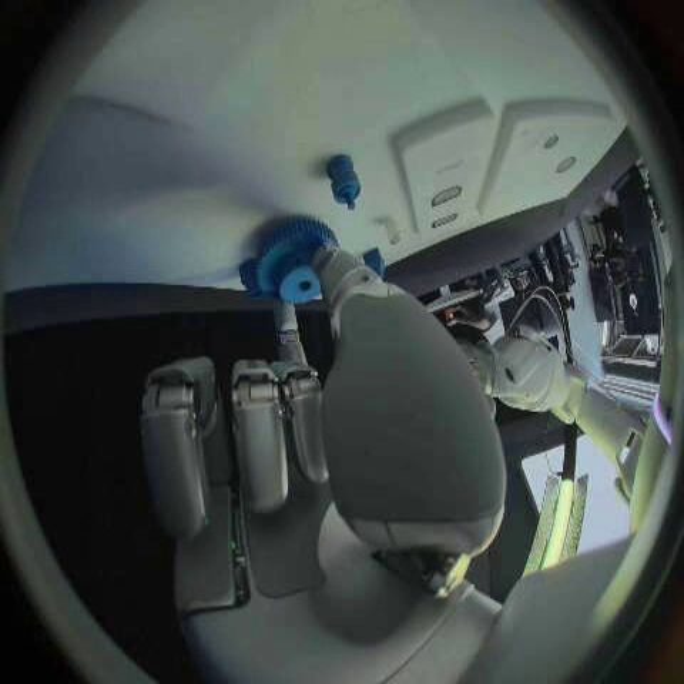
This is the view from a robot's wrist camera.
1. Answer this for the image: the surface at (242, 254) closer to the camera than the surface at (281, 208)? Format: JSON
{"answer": false}
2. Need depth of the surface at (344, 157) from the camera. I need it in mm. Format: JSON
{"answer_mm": 76}
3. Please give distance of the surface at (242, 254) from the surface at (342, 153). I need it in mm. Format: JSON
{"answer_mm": 88}
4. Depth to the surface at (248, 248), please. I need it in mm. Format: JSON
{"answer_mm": 120}
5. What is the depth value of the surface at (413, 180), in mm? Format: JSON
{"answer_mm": 92}
